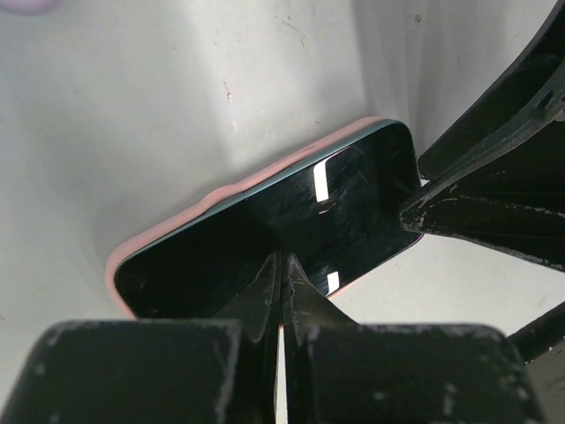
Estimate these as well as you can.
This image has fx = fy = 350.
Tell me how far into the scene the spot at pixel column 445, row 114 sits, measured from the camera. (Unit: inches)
It's 7.7 inches away.
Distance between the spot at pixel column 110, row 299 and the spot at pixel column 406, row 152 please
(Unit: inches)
roughly 6.0 inches
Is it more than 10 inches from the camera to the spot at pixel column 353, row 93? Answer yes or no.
No
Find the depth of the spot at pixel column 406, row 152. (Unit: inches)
Estimated at 6.6 inches.
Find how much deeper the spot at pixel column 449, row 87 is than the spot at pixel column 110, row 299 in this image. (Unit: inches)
1.6 inches more distance.
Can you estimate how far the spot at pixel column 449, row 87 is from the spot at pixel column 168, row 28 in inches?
Best guess: 5.9 inches.
